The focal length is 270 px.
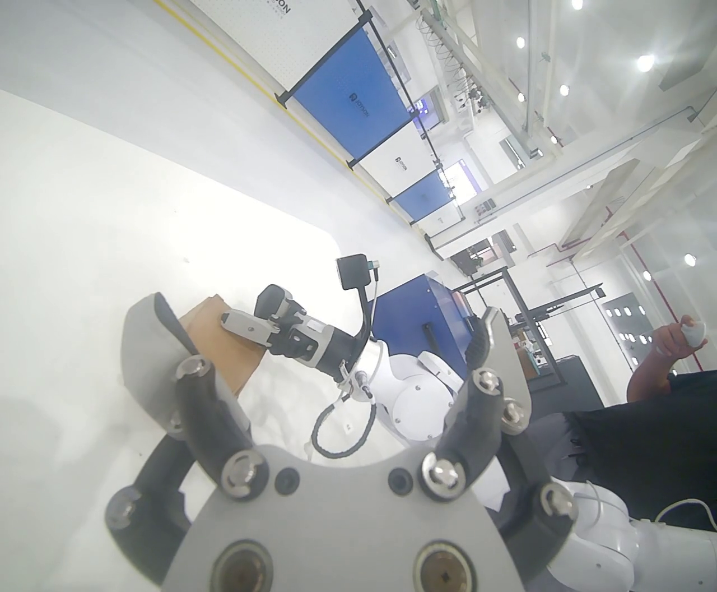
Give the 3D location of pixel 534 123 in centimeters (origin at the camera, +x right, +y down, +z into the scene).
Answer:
(379.2, -351.8, 520.9)

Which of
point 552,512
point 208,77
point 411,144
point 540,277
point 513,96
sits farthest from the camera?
point 540,277

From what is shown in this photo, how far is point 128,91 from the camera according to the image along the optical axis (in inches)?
48.29

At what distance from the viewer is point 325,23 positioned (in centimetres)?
226.0

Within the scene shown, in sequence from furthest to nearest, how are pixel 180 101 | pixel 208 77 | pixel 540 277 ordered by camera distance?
pixel 540 277 → pixel 208 77 → pixel 180 101

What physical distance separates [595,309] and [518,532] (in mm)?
7118

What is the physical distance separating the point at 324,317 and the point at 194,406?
507 mm

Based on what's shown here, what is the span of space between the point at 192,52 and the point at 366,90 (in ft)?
5.98

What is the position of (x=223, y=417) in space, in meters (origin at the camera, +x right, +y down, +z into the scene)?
(-0.034, 0.033, 0.071)

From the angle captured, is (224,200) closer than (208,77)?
Yes

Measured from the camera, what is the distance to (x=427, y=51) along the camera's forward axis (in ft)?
15.87

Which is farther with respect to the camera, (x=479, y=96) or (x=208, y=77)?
(x=479, y=96)

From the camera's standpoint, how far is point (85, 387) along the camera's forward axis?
0.723ft

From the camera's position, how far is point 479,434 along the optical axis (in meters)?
0.07

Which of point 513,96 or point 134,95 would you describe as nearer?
point 134,95

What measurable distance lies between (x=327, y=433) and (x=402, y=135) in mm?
4157

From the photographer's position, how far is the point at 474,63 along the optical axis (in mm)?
5047

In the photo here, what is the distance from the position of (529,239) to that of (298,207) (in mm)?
6465

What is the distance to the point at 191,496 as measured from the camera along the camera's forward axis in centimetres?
24.6

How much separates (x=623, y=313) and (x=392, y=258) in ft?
16.72

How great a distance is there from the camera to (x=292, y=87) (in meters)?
2.75

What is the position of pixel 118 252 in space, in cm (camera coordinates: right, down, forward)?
(-26.5, -4.9, 29.7)

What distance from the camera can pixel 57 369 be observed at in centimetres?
21.0
